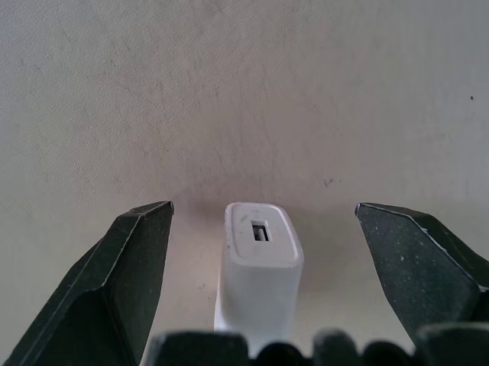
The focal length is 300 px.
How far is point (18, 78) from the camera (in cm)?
9.6
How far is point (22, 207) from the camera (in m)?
0.115
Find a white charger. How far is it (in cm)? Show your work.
Location: (262, 261)
Edges: (220, 276), (298, 284)
Span in the image = sqrt((298 - 220)**2 + (284 - 276)**2) = 78 px
Real span ~ 2.2 cm
Distance = focal length * real span / span in the image = 300 * 2.2 / 78 = 8.5 cm
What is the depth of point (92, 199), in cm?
11.3
